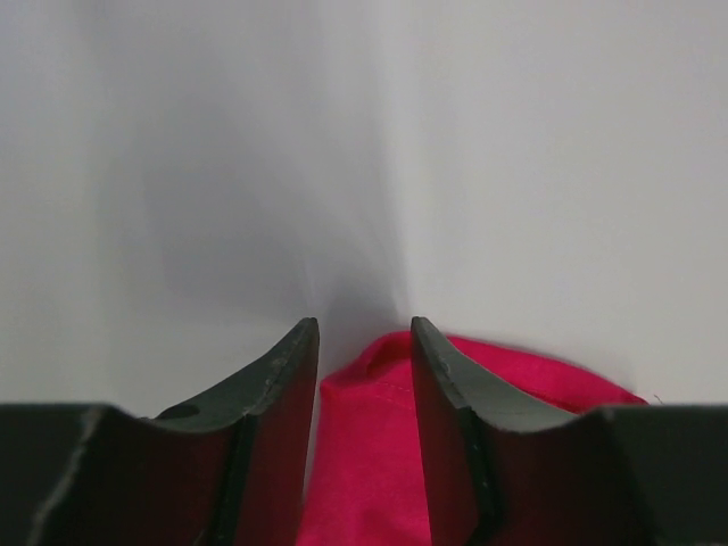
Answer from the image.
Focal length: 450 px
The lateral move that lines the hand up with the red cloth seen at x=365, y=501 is 3 millimetres right.
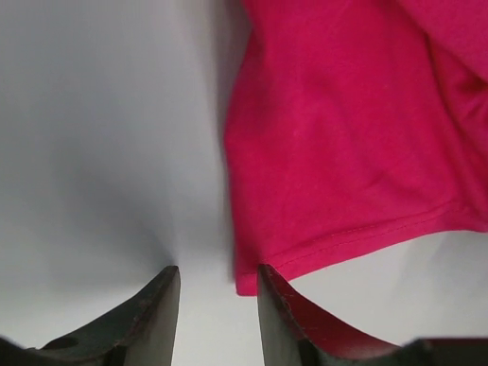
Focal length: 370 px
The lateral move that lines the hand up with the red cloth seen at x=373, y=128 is 62 millimetres right.
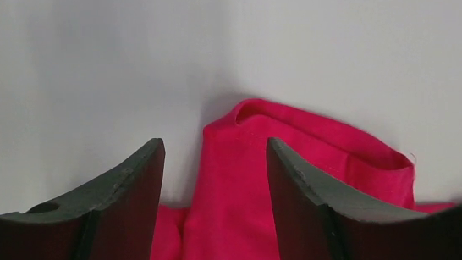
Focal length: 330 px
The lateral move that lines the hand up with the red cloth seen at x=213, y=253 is 2 millimetres right.
